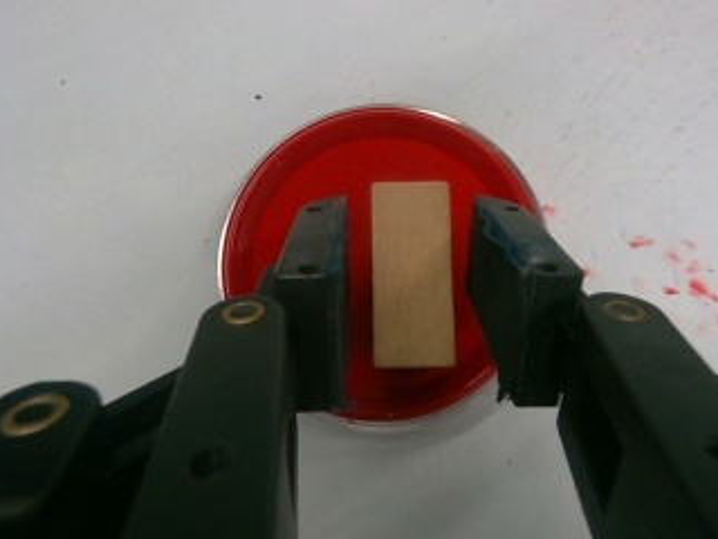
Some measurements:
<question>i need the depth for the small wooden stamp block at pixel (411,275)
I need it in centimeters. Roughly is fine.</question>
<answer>10 cm.</answer>
